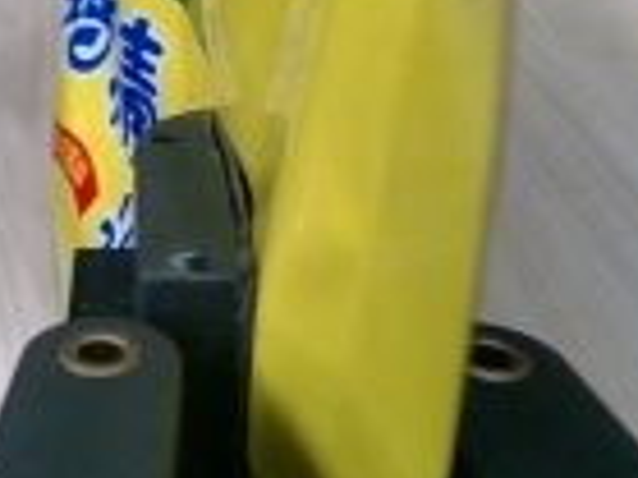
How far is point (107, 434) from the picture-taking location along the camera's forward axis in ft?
0.199

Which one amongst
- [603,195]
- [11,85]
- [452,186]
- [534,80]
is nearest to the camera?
[452,186]

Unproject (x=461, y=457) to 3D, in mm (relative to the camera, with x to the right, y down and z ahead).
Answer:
(8, 13, 64)

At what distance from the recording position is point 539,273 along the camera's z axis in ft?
0.843

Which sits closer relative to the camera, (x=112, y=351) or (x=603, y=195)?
(x=112, y=351)

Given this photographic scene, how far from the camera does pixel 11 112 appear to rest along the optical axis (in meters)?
0.332

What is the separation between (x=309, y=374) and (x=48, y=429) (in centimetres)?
1.9

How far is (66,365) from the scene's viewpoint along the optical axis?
0.066m

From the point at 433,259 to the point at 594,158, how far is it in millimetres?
225

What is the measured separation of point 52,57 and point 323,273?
30.1cm

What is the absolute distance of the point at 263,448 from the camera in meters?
0.080

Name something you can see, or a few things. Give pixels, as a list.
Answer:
- pouch [360,29]

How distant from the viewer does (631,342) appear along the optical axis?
24.2 cm

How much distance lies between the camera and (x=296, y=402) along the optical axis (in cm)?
7.3

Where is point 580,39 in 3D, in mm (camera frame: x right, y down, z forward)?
(73, -58, 298)

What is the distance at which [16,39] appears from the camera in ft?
1.167

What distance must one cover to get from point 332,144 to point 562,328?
0.630 ft
